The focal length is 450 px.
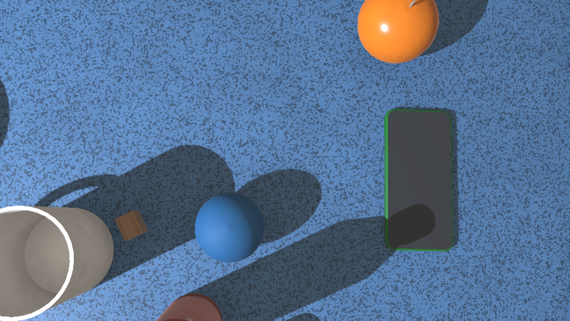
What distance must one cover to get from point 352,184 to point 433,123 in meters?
0.11

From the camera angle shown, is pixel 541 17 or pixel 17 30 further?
pixel 541 17

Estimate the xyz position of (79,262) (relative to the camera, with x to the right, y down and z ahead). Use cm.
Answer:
(-16.7, 8.3, 36.3)

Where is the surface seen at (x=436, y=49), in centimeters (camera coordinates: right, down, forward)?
(17.1, -12.5, 50.4)

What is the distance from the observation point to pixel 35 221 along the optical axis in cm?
43.6

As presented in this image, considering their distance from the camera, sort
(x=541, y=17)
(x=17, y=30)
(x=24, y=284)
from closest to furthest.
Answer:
(x=24, y=284), (x=17, y=30), (x=541, y=17)

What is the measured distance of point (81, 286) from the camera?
387mm

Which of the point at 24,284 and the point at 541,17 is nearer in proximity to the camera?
the point at 24,284

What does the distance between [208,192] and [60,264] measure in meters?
0.16

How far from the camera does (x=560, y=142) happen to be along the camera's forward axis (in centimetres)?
50.2

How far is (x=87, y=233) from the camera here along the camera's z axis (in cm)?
39.3

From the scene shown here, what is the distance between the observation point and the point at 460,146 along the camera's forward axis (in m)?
0.49

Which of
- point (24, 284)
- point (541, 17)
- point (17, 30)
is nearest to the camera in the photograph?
point (24, 284)

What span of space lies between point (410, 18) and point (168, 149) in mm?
274

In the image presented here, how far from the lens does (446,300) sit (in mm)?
471

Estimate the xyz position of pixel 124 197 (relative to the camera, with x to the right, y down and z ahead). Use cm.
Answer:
(-16.5, 3.8, 45.9)

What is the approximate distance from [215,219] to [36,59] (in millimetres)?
263

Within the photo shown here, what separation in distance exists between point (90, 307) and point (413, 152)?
1.205ft

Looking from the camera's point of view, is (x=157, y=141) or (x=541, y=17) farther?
(x=541, y=17)

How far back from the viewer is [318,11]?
499 mm

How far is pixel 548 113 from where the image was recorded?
0.51 metres

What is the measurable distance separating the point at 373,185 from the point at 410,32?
160 millimetres

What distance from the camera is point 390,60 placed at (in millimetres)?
460
